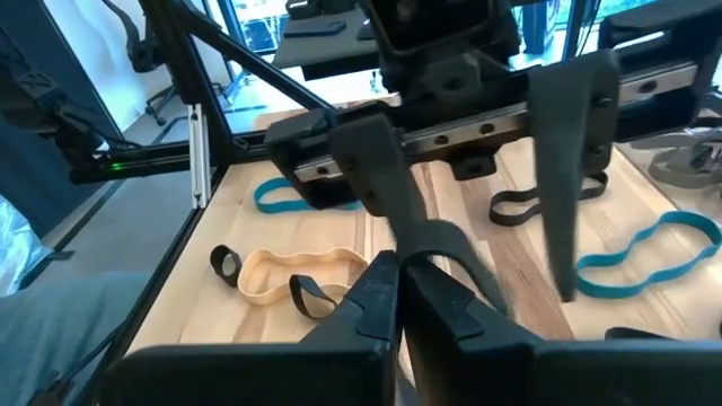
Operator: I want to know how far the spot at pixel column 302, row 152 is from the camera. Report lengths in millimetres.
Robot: It's 173 mm away.
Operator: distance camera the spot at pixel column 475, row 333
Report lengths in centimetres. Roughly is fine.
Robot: The depth is 6 cm.
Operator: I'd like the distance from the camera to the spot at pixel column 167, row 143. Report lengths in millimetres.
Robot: About 645 mm from the camera.
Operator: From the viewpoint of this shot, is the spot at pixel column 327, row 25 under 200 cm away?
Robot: Yes.
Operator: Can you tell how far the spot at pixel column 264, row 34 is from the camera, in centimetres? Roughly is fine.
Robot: That's 307 cm.
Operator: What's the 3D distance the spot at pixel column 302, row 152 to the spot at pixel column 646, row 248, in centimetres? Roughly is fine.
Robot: Close to 35 cm.
